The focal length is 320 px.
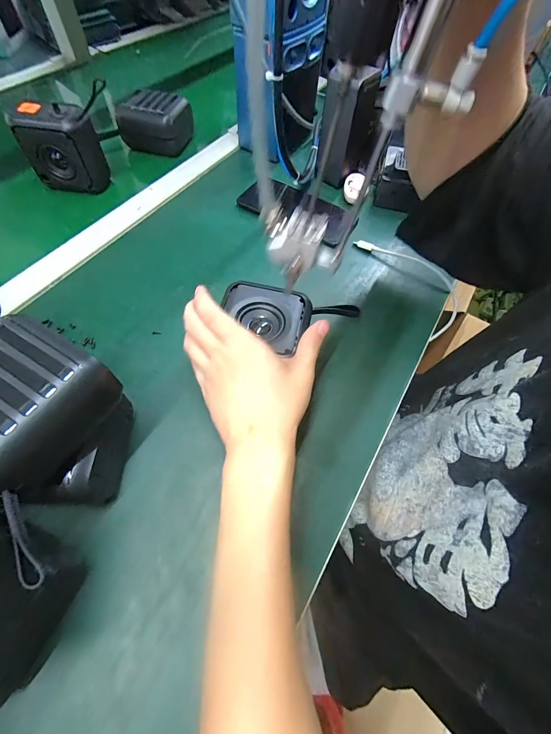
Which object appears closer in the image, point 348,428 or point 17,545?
point 17,545

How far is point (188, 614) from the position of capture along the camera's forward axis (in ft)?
0.762

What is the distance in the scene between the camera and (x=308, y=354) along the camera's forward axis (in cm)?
25.8

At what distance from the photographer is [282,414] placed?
229 mm

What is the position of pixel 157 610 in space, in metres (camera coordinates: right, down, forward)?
(-0.085, 0.177, 0.229)

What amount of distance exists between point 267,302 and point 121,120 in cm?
40.7

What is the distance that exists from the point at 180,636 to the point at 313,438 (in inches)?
6.94

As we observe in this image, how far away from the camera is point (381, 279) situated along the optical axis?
1.324ft

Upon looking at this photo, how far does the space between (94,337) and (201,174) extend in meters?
0.308

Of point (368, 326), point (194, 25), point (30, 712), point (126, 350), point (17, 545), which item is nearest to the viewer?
point (17, 545)

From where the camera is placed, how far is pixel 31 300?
0.348 meters

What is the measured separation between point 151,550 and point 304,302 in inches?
9.70

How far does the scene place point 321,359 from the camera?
32.8 cm

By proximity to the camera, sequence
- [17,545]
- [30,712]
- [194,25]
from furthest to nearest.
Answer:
[194,25]
[30,712]
[17,545]

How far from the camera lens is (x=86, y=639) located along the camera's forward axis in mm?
218

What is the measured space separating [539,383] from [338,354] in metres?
0.173

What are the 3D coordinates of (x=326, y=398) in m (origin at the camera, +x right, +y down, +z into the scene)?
(0.049, 0.031, 0.305)

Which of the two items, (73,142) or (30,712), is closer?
(30,712)

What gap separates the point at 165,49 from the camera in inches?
31.91

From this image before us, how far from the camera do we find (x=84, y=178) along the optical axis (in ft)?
1.409

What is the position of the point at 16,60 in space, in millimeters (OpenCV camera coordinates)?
(-545, -647, 665)

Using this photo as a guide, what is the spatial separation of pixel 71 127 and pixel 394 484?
0.540m

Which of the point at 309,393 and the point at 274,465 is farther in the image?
the point at 309,393
